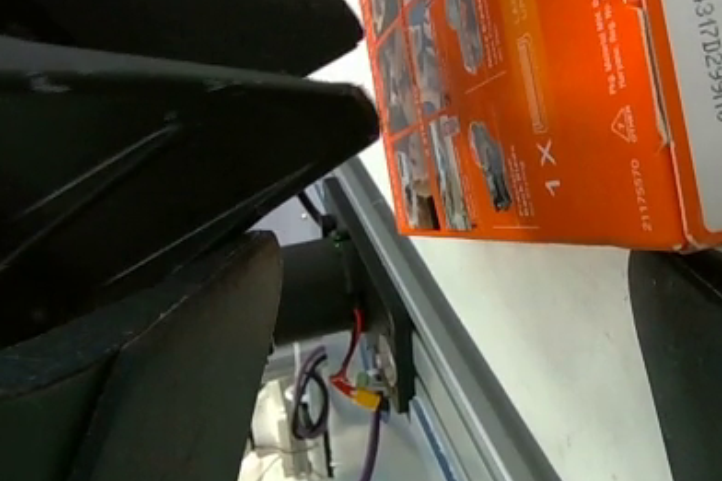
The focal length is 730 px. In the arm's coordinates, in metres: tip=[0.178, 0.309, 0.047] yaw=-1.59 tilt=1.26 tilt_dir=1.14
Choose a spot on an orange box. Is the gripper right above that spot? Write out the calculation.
Orange box: at (577, 41)
Spot straight below the gripper: (442, 236)
Gap right in the picture ≈ 0.020 m
Gap up in the picture ≈ 0.046 m
Picture right, in the arm's axes = (cos(yaw), sin(yaw)) = (cos(-1.59), sin(-1.59)) = (-0.019, -1.000)
Picture up, in the arm's axes = (-sin(yaw), cos(yaw)) = (1.000, -0.019)
Move = gap right × picture right + gap up × picture up = 0.020 × (-0.019, -1.000) + 0.046 × (1.000, -0.019) = (0.046, -0.021) m
Target = tip + move = (0.178, 0.309) + (0.046, -0.021) = (0.224, 0.288) m
Distance to move = √(0.046² + (-0.021)²) = 0.051 m
Lined up (within 0.02 m)? 0.051 ≥ 0.02, so no
